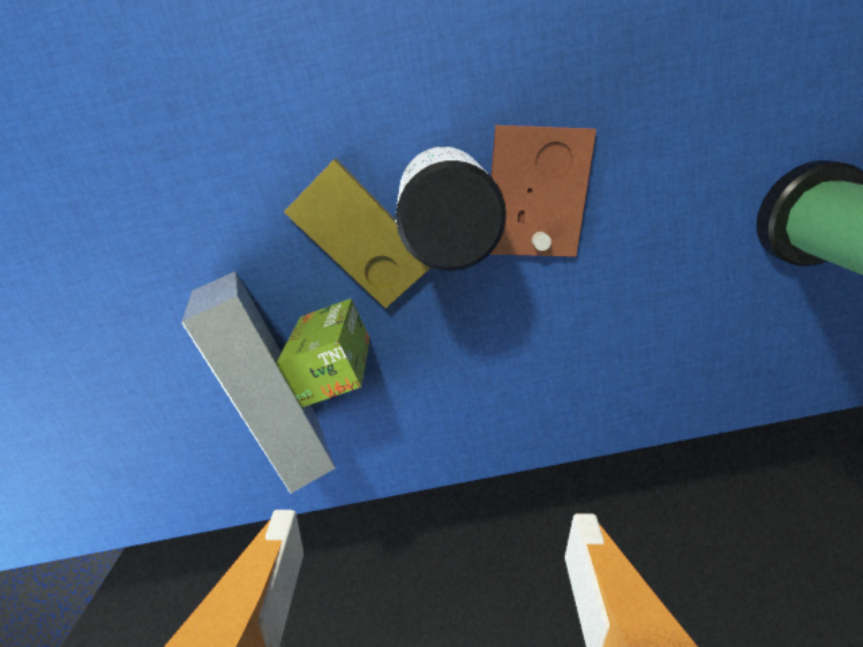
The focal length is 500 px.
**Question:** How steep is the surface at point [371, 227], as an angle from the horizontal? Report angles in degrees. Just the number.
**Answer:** 0

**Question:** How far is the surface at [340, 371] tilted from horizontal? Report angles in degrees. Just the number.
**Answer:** 0

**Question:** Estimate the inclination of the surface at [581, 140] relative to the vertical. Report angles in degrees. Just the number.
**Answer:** 90

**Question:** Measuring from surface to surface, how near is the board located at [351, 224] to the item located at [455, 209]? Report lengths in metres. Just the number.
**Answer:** 0.01

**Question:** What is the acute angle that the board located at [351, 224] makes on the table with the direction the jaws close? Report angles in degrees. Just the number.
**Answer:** 47

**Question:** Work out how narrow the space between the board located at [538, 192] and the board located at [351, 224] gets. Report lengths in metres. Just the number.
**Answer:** 0.05

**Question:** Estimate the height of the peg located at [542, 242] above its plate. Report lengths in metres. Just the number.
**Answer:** 0.01

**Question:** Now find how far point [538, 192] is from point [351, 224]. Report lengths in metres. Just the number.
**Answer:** 0.16

